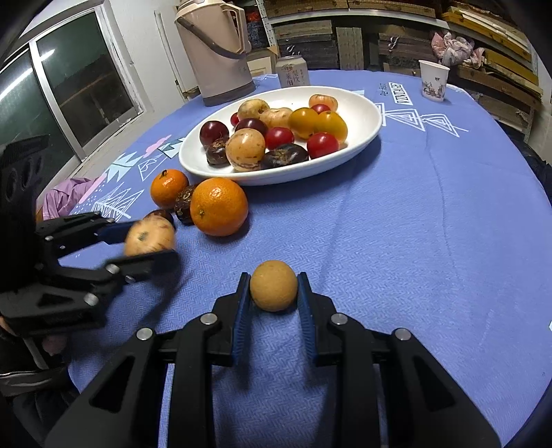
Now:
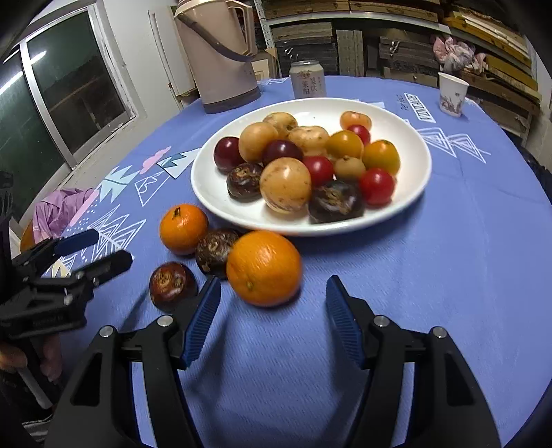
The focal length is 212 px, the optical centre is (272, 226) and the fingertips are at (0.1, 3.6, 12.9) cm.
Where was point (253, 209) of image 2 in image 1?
[223, 171]
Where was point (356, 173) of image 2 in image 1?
[307, 138]
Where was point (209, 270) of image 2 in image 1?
[182, 214]
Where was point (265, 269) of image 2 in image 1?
[212, 198]
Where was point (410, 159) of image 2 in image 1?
[362, 127]
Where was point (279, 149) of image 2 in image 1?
[246, 124]
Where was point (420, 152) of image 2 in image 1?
[373, 121]
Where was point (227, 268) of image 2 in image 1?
[190, 206]
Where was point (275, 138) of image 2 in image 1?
[246, 118]
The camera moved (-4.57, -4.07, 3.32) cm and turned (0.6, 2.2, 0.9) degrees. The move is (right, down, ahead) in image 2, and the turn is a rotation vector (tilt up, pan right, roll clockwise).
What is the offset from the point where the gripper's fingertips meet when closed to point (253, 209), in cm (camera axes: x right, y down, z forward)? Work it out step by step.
In image 1: (223, 171)
Lens distortion: too large to triangulate
Estimated depth ~ 18.9 cm
Right of the camera = (x - centre x) * depth / focal length = (253 - 272) * 18.9 / 212 = -1.7 cm
Down from the camera = (y - centre y) * depth / focal length = (209 - 226) * 18.9 / 212 = -1.5 cm
Offset = (right, down, depth) - fingertips = (-1.7, -1.5, 18.9) - (0.1, 3.6, 12.9) = (-1.8, -5.1, 6.0) cm
Between the fingers? no
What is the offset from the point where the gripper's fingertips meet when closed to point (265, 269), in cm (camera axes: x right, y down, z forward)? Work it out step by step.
In image 1: (212, 198)
Lens distortion: small
Corrected for the turn = (212, 198) rotated by (-0.6, -2.2, -0.9) degrees = (203, 201)
Disparity in y = 201 - 269 = -68 px
Pixels from centre = 201 - 226 = -25 px
Depth = (focal length * move down - pixels from centre * move ahead) / disparity = (212 * (-4.07) - (-25) * 3.32) / (-68) = (-862.84 - (-83)) / (-68) = -779.84 / (-68) = 11.5 cm
Right of the camera = (x - centre x) * depth / focal length = (265 - 272) * 11.5 / 212 = -0.4 cm
Down from the camera = (y - centre y) * depth / focal length = (269 - 226) * 11.5 / 212 = 2.3 cm
Offset = (right, down, depth) - fingertips = (-0.4, 2.3, 11.5) - (0.1, 3.6, 12.9) = (-0.5, -1.3, -1.4) cm
Between the fingers? maybe
